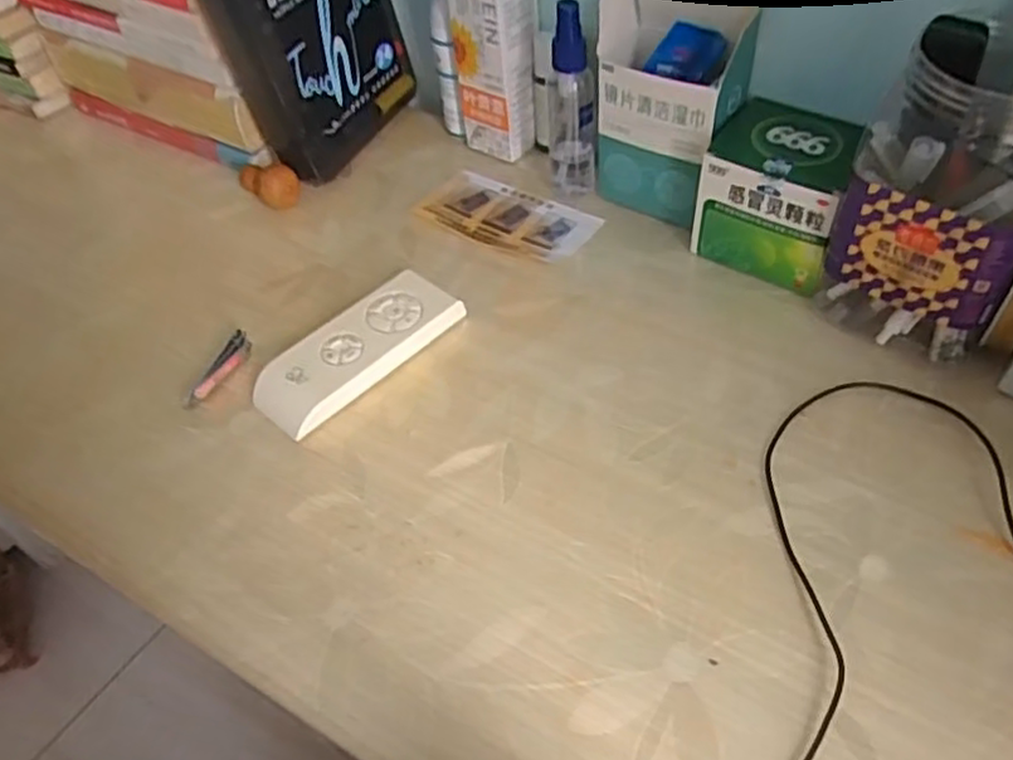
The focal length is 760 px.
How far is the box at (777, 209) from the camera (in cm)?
48.5
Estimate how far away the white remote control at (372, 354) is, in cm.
45.7
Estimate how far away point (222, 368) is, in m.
0.45
